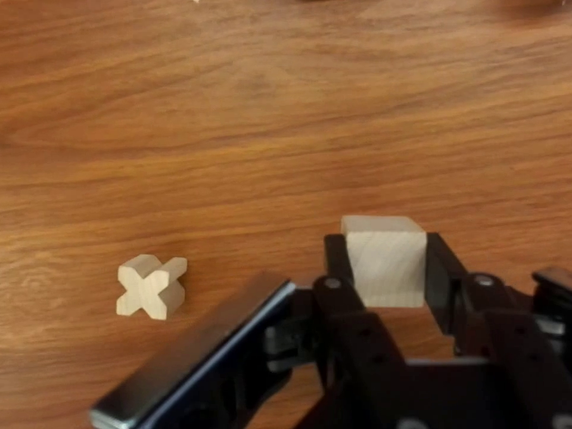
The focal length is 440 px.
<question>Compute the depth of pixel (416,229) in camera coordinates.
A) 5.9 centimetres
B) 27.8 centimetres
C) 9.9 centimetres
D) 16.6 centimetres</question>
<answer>D</answer>
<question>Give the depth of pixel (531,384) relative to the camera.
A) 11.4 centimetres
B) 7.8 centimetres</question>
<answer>B</answer>
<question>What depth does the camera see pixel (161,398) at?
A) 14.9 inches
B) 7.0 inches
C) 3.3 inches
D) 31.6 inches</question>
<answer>C</answer>
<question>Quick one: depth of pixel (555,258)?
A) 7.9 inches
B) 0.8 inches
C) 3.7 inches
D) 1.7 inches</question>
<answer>A</answer>
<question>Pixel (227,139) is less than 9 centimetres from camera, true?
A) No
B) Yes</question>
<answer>A</answer>
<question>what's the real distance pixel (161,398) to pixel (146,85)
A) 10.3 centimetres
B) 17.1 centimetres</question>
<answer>B</answer>
